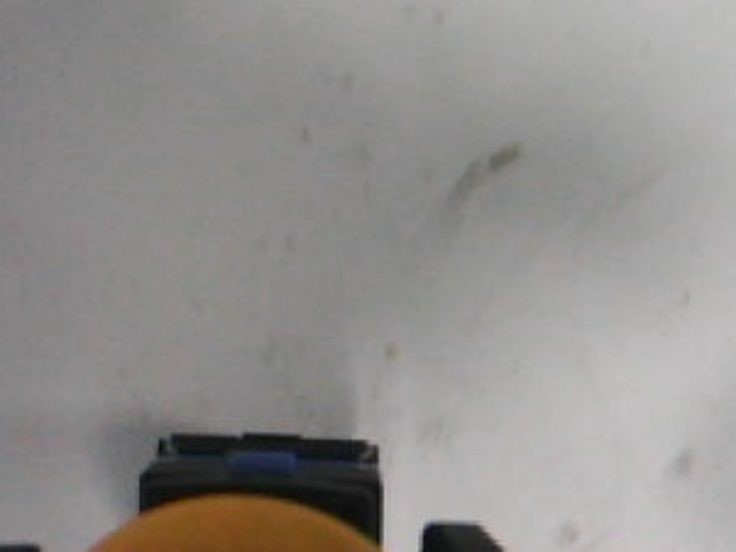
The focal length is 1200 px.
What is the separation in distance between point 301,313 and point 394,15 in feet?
0.16

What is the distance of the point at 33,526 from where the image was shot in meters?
0.19

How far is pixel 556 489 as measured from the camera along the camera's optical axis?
192 mm

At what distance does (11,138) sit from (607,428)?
10.5 centimetres

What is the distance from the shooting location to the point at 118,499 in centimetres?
19.0

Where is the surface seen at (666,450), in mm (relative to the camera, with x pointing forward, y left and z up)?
(192, -46, -27)

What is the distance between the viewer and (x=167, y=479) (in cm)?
13.0

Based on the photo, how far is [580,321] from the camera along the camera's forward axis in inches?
7.55

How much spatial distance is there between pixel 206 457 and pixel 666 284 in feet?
0.28

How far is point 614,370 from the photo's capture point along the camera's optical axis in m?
0.19

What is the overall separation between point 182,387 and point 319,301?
0.03 meters

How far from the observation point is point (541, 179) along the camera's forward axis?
0.629 ft

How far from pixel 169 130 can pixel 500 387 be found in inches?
2.62

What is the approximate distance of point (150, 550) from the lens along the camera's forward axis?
0.09 m

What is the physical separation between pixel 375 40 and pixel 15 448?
3.44 inches

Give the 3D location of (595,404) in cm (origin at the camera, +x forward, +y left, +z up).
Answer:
(19.2, -3.5, -2.0)

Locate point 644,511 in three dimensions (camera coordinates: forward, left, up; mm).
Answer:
(192, -42, -36)

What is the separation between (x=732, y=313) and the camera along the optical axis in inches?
7.56
